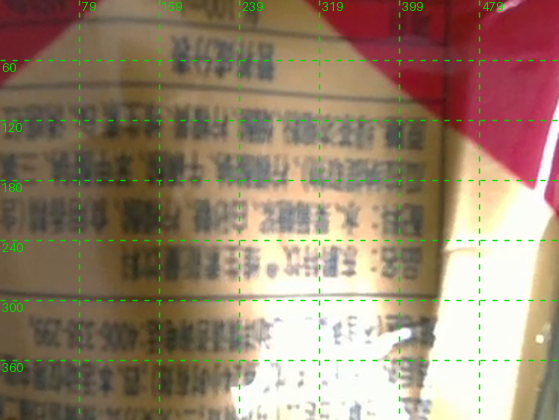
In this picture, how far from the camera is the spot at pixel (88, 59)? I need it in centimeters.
4.5 centimeters
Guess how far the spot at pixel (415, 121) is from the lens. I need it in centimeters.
5.1 centimeters
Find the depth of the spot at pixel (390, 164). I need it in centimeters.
5.1 centimeters
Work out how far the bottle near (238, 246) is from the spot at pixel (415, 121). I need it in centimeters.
1.8 centimeters
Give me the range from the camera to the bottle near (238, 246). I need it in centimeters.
4.8 centimeters
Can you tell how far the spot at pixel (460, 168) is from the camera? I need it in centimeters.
5.2 centimeters
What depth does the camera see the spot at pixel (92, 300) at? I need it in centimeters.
4.6 centimeters
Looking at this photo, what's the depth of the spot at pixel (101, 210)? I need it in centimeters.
4.5 centimeters
